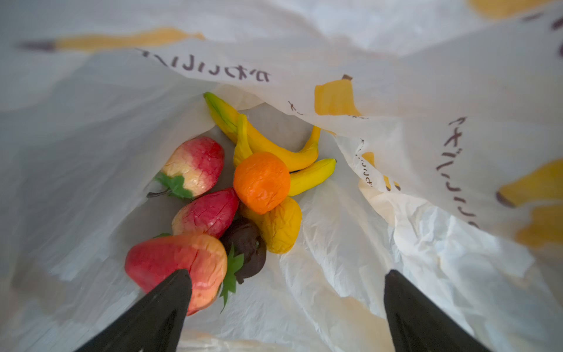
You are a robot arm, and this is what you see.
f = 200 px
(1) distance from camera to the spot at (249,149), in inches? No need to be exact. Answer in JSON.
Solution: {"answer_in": 9}
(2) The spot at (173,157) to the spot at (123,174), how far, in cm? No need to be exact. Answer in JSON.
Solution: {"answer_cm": 5}
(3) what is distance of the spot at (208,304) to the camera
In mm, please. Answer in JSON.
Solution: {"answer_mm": 154}
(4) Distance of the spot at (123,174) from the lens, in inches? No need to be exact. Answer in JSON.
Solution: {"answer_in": 8}
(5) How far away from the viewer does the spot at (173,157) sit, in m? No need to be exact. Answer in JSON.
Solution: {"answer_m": 0.19}
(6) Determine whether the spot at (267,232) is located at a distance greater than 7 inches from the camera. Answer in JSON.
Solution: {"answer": true}
